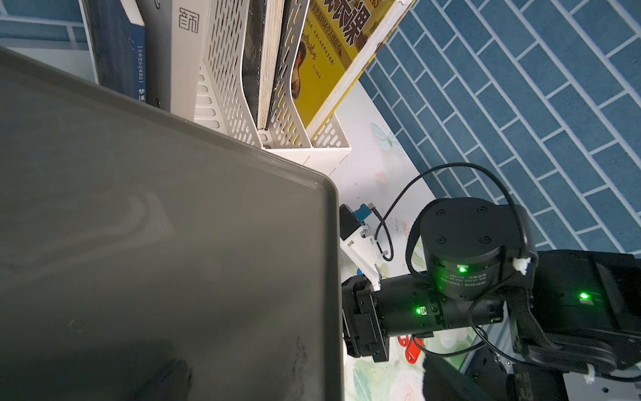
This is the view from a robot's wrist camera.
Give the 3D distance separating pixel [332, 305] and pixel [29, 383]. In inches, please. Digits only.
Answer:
4.7
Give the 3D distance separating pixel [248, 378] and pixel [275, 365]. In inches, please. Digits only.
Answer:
0.5
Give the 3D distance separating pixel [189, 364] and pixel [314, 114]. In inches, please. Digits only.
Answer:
15.4
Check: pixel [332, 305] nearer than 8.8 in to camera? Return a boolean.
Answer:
True
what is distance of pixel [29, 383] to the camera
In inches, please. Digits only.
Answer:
2.7
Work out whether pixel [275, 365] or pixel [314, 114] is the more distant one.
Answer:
pixel [314, 114]
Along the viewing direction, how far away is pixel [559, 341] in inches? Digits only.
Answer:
7.5
